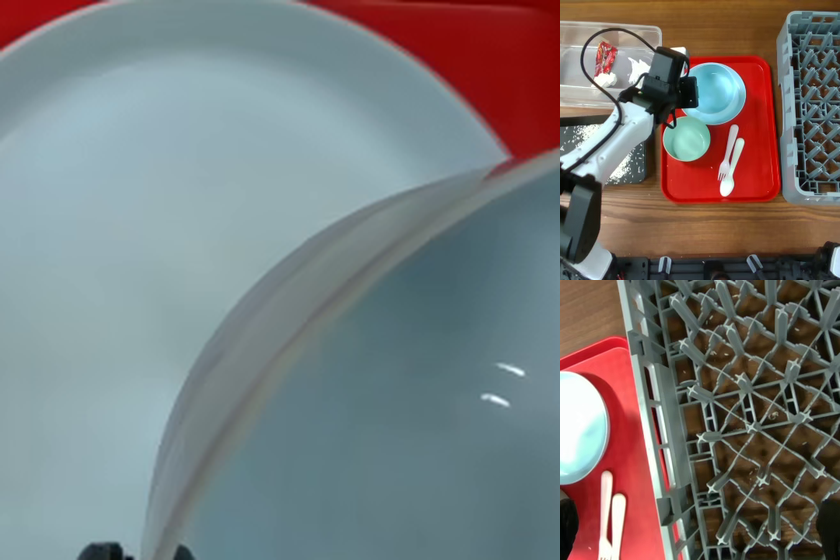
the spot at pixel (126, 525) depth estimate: 18.9cm.
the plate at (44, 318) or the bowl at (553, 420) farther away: The plate.
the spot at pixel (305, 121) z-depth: 22.4cm.
